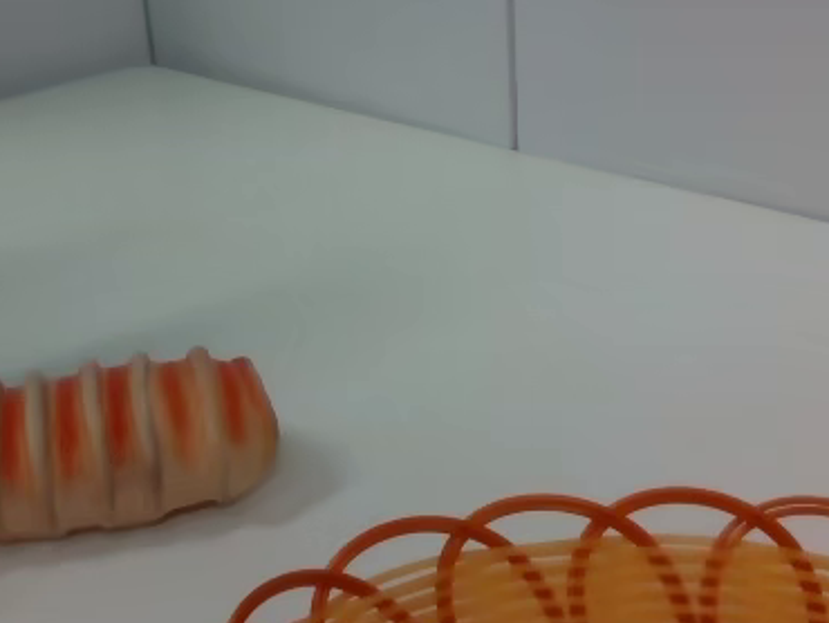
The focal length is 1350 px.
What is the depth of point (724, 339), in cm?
49.9
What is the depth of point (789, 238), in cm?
58.0
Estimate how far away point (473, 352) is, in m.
0.516
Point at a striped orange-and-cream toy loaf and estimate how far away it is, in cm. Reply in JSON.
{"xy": [122, 447], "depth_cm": 41.7}
